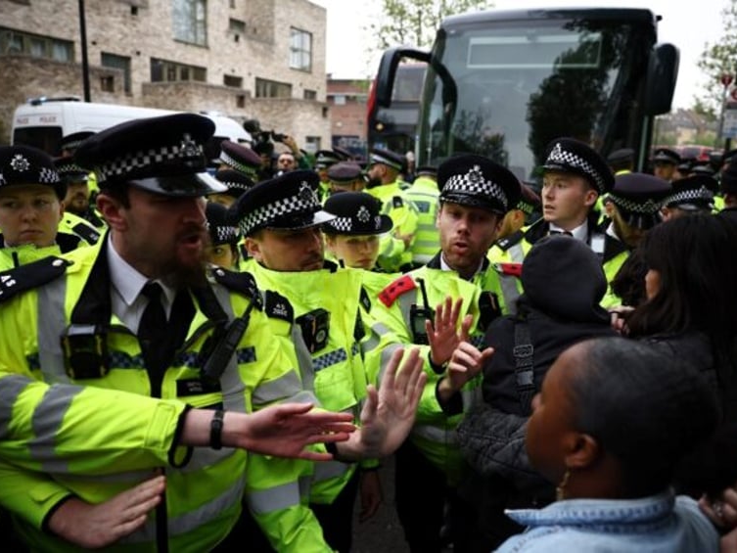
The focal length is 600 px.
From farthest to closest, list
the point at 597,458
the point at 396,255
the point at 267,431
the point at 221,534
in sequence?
1. the point at 396,255
2. the point at 221,534
3. the point at 267,431
4. the point at 597,458

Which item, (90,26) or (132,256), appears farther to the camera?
(90,26)

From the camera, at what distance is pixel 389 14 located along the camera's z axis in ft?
94.0

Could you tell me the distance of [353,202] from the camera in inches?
149

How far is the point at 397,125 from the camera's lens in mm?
17409

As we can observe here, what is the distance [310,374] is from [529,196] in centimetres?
336

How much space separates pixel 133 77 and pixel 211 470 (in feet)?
102

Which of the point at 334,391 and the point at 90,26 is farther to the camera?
the point at 90,26

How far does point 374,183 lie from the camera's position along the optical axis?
9265 millimetres

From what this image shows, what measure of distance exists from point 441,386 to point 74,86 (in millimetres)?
24833

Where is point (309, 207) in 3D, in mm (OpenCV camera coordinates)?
(-264, -309, 2685)

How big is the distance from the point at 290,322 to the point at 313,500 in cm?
82

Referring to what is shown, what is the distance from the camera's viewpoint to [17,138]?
14.1 meters

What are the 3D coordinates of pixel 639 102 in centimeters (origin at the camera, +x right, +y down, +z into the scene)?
(295, -190, 643)

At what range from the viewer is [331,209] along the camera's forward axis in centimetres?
378

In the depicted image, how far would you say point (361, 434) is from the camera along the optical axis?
1.90 meters

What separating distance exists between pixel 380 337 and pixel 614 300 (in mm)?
1419

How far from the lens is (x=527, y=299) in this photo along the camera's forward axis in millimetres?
2069

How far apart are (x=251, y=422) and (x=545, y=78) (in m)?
6.11

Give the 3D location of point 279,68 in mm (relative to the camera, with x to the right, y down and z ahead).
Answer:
(-5694, -13350, 38229)

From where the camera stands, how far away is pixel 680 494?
1.62 meters

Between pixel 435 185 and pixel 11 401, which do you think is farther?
pixel 435 185

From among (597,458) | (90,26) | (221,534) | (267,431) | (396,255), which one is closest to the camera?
(597,458)
